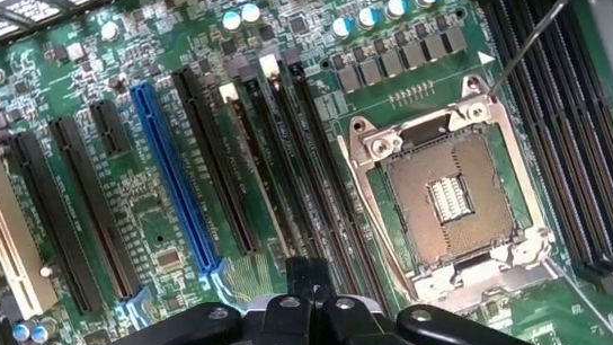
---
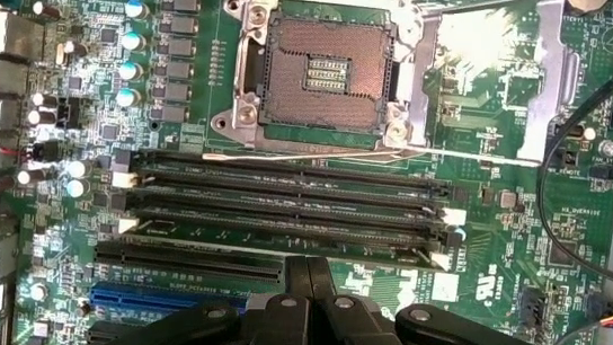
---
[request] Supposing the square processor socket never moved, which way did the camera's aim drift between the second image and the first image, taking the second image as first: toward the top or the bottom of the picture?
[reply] The top.
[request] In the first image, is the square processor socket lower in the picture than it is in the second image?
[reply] Yes.
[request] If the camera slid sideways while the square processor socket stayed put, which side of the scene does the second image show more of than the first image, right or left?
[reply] Right.
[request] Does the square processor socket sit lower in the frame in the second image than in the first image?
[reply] No.
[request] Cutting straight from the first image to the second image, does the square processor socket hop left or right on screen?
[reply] Left.
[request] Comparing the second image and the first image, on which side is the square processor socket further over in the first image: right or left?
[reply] Right.
